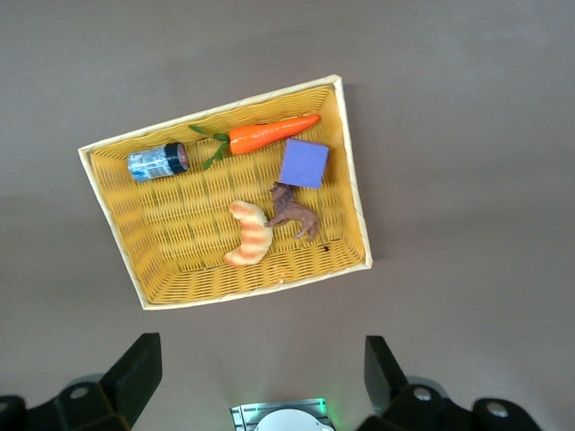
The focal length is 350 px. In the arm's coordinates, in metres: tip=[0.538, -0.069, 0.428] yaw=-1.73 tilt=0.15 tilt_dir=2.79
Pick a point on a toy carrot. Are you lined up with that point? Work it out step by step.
Toy carrot: pixel (244, 139)
Where the gripper would land: (287, 189)
Error right in the picture: about -0.063 m
Error up in the picture: about 0.076 m
Picture right, in the arm's axes = (cos(yaw), sin(yaw)) = (cos(-1.73), sin(-1.73)) = (-0.159, -0.987)
Picture up, in the arm's axes = (-sin(yaw), cos(yaw)) = (0.987, -0.159)
Move = error right * picture right + error up * picture up = -0.063 * (-0.159, -0.987) + 0.076 * (0.987, -0.159) = (0.085, 0.050) m
New position = tip + move = (0.538, -0.069) + (0.085, 0.050) = (0.623, -0.019) m
Length of the move = sqrt(0.085^2 + 0.050^2) = 0.099 m
Lined up (within 0.02 m)? 0.099 >= 0.02, so no
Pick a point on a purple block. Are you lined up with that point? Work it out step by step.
Purple block: pixel (304, 157)
Where the gripper would land: (287, 189)
Error right in the picture: about 0.025 m
Error up in the picture: about 0.052 m
Picture right, in the arm's axes = (cos(yaw), sin(yaw)) = (cos(-1.73), sin(-1.73)) = (-0.159, -0.987)
Picture up, in the arm's axes = (-sin(yaw), cos(yaw)) = (0.987, -0.159)
Move = error right * picture right + error up * picture up = 0.025 * (-0.159, -0.987) + 0.052 * (0.987, -0.159) = (0.047, -0.033) m
New position = tip + move = (0.538, -0.069) + (0.047, -0.033) = (0.585, -0.102) m
Length of the move = sqrt(0.047^2 + (-0.033)^2) = 0.057 m
Lined up (within 0.02 m)? 0.057 >= 0.02, so no
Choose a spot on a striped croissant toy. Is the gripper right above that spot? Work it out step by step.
Striped croissant toy: pixel (256, 235)
Where the gripper would land: (287, 189)
Error right in the picture: about -0.051 m
Error up in the picture: about -0.076 m
Picture right, in the arm's axes = (cos(yaw), sin(yaw)) = (cos(-1.73), sin(-1.73)) = (-0.159, -0.987)
Picture up, in the arm's axes = (-sin(yaw), cos(yaw)) = (0.987, -0.159)
Move = error right * picture right + error up * picture up = -0.051 * (-0.159, -0.987) + (-0.076) * (0.987, -0.159) = (-0.067, 0.062) m
New position = tip + move = (0.538, -0.069) + (-0.067, 0.062) = (0.471, -0.007) m
Length of the move = sqrt((-0.067)^2 + 0.062^2) = 0.091 m
Lined up (within 0.02 m)? 0.091 >= 0.02, so no
